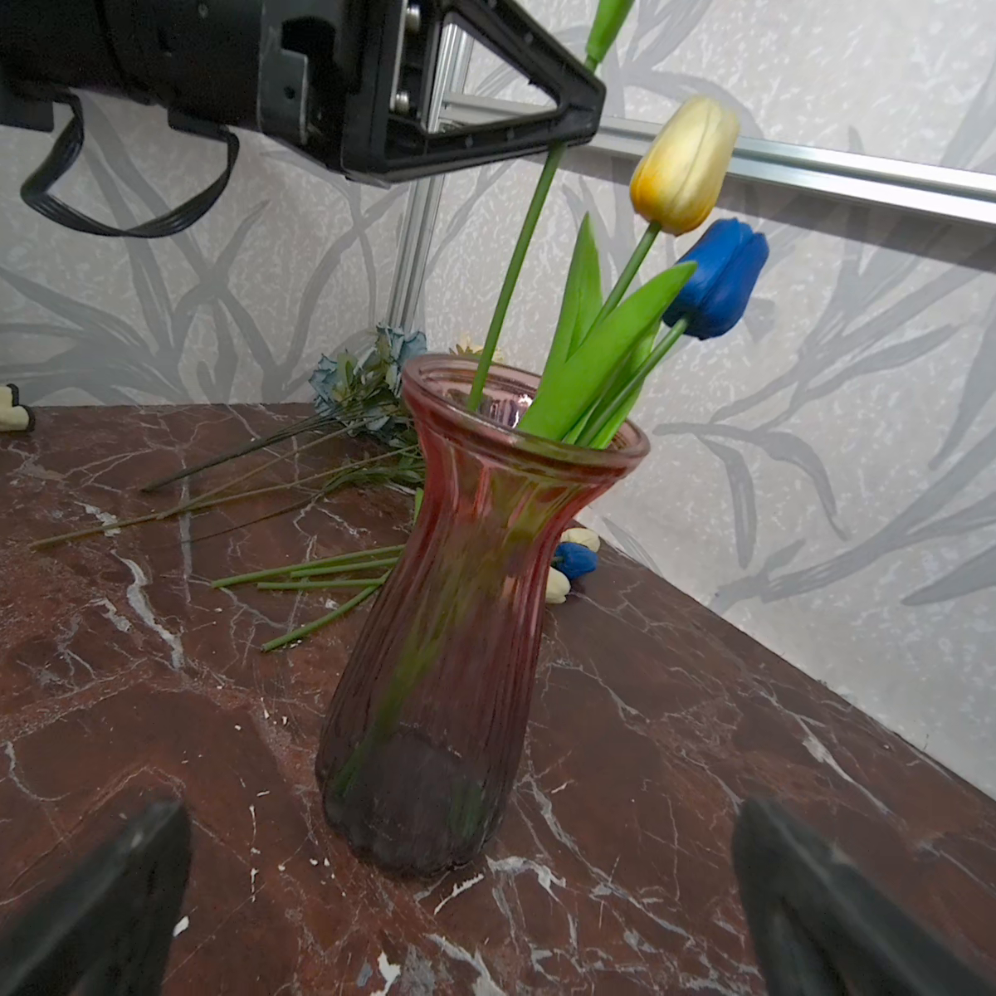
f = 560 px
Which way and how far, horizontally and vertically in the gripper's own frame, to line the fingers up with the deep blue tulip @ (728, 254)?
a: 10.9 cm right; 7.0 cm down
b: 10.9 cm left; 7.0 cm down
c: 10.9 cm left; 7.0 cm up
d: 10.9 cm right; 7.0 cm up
d
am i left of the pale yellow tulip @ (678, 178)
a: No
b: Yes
b
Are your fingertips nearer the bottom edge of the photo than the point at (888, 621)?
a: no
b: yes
b
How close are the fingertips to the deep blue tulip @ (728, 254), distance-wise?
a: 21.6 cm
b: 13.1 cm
a
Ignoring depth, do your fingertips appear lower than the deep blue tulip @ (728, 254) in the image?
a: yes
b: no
a
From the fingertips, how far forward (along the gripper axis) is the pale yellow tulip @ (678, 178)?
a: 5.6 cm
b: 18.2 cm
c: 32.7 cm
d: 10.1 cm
b
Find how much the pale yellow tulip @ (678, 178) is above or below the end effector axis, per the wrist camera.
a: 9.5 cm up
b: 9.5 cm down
a
